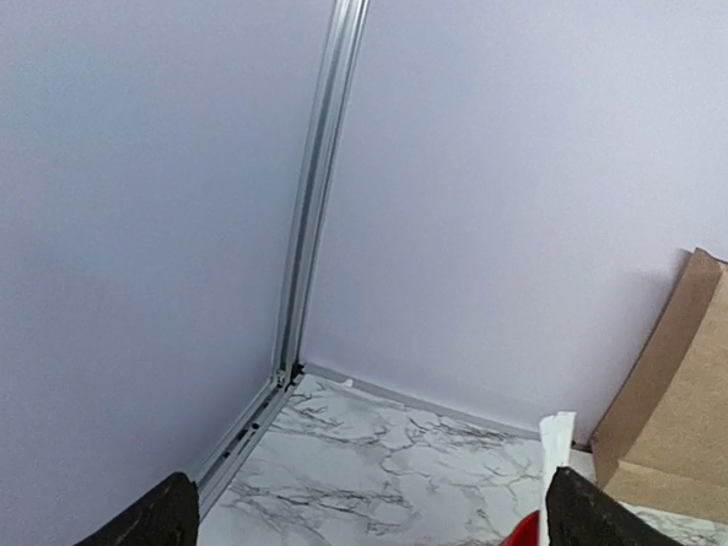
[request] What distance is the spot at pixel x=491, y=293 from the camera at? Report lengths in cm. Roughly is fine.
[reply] 49 centimetres
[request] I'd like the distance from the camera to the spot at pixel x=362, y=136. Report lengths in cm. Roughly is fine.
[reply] 48 centimetres
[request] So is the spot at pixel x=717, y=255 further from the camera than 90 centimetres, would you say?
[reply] no
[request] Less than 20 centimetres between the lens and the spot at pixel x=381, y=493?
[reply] no
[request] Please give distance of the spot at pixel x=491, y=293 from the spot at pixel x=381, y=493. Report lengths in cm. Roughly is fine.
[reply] 27 centimetres
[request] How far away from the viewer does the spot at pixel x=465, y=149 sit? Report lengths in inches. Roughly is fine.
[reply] 18 inches
